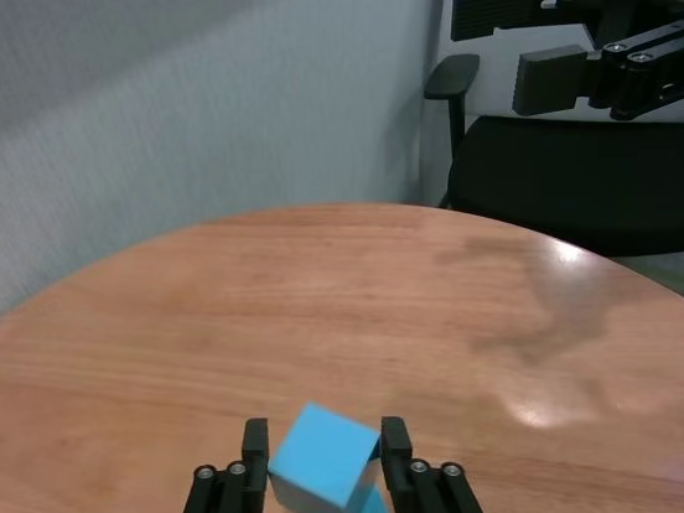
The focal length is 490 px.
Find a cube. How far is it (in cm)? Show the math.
Pixel: (322, 467)
Endpoints: (269, 464), (378, 461)
Span in pixels = √((378 − 269)² + (464 − 461)²) = 109 px
True span ≈ 3.6 cm
Depth = focal length × true span / span in pixels = 490 × 3.6 / 109 = 16.2 cm
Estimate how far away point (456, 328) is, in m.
0.318
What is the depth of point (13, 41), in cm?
36.6
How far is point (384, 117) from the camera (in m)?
1.049
